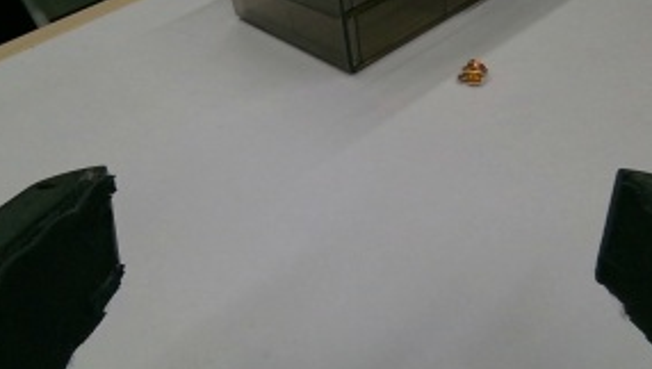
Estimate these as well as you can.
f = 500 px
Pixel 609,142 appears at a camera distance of 21.9 cm.
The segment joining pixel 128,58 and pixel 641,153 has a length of 32.0 cm.
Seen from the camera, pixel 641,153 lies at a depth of 21.1 cm.
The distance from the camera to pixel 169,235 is 21.9 cm.
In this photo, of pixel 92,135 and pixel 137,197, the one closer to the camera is pixel 137,197.
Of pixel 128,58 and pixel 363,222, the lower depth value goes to pixel 363,222.
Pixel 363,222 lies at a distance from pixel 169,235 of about 8.6 cm.
